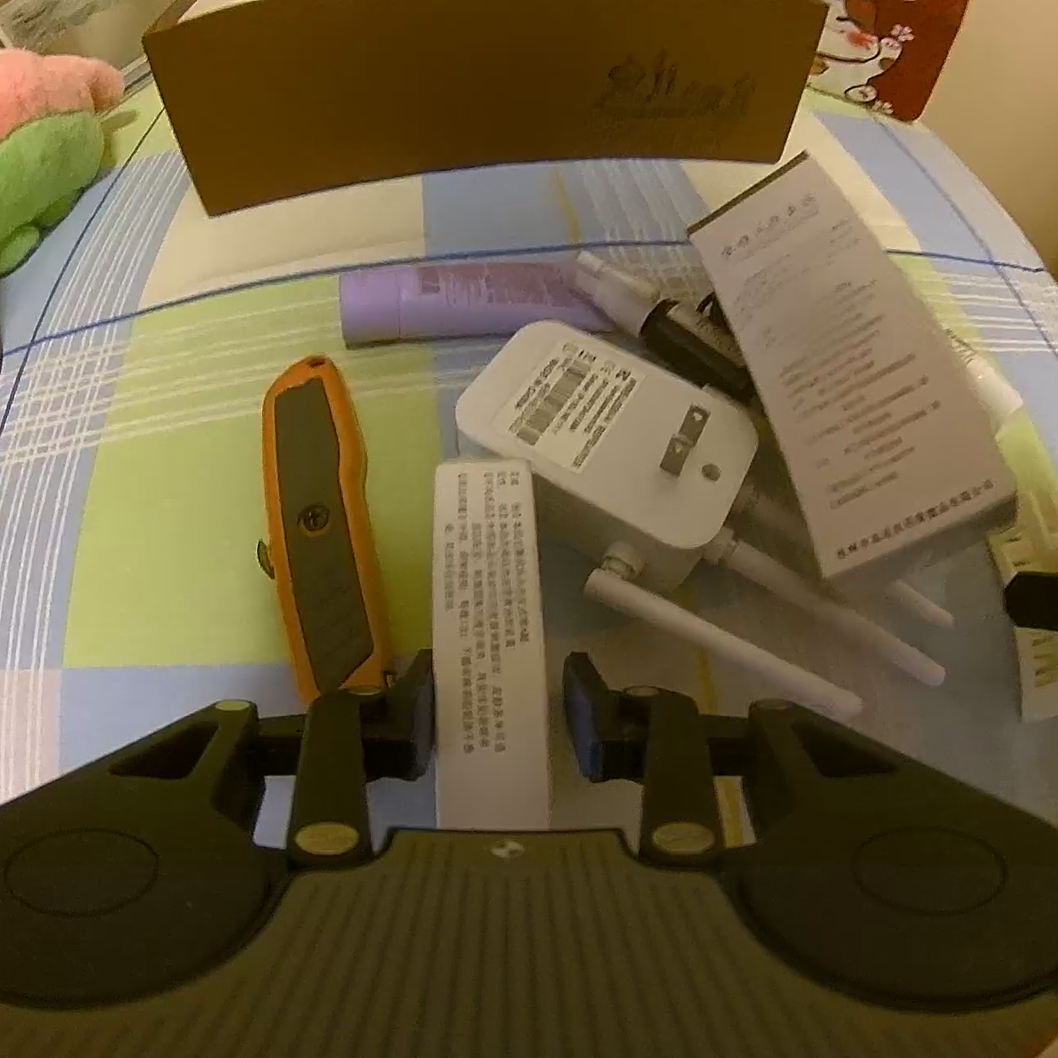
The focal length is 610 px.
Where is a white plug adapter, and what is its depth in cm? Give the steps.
Location: (637, 456)
Edge pixels: (473, 383), (727, 514)
Span in pixels = sqrt((727 - 473)^2 + (514 - 383)^2) = 286 px
Actual span ≈ 8.5 cm
Depth = focal length * actual span / span in pixels = 610 * 8.5 / 286 = 18.1 cm
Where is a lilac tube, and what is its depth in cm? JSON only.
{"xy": [416, 299], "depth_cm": 21.5}
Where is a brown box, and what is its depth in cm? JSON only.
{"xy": [285, 97], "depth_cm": 22.1}
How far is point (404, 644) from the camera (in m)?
0.181
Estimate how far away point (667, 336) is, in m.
0.214
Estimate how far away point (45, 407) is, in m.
0.223
